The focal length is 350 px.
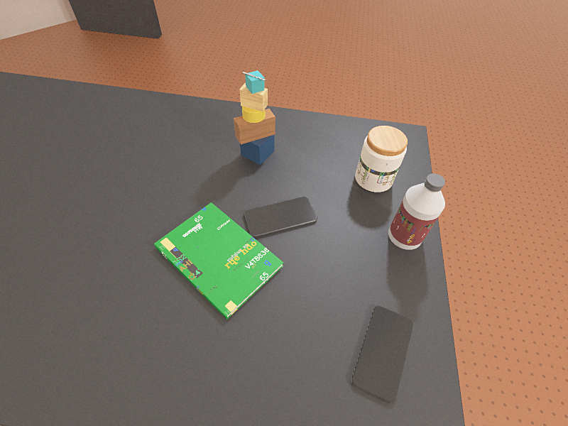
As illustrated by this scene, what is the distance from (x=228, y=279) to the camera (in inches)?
24.67

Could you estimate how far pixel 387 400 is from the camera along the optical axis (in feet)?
1.71

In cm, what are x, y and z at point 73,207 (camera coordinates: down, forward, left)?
(-1.1, 73.1, 44.5)

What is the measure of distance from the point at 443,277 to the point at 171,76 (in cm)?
241.8

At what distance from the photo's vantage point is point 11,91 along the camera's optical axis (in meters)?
0.97

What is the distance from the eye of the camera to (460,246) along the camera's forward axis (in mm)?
1684

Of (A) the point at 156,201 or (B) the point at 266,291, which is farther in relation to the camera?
(A) the point at 156,201

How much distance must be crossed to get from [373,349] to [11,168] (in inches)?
34.14

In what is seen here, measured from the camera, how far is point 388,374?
54.2cm

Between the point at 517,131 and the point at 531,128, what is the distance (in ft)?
0.35

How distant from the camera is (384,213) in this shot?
74.7 cm

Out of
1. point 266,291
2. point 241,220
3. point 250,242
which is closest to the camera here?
point 266,291

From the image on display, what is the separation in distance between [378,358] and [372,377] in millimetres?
32

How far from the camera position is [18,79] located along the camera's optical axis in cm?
100.3

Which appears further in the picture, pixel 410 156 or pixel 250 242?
pixel 410 156

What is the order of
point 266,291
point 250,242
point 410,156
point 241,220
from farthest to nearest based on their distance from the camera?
point 410,156 > point 241,220 > point 250,242 > point 266,291

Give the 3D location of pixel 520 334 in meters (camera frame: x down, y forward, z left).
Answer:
(0.501, 1.433, -0.978)

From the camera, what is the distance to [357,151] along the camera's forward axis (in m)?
0.86

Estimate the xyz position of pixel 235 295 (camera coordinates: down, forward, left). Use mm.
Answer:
(145, 608, 86)

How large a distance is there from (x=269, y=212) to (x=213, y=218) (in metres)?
0.12

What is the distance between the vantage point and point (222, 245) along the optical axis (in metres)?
0.67

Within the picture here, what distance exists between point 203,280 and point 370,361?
31.4cm
